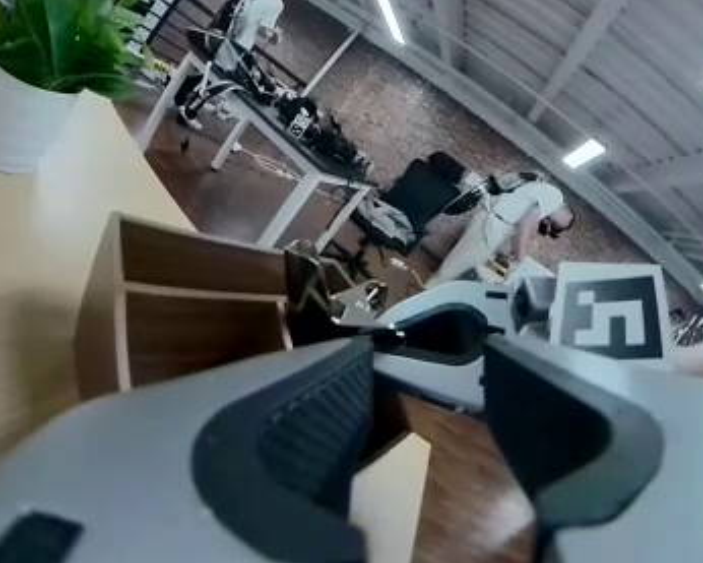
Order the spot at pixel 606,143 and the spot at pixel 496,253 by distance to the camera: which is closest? The spot at pixel 496,253
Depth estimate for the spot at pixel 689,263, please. 2.90 metres
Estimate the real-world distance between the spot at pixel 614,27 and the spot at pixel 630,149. 1.88 metres
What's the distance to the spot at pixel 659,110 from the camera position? 1.56 metres
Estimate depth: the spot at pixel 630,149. 2.42 metres
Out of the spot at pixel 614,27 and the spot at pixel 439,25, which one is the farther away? The spot at pixel 439,25
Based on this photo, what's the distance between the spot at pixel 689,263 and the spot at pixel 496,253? 4.01 metres
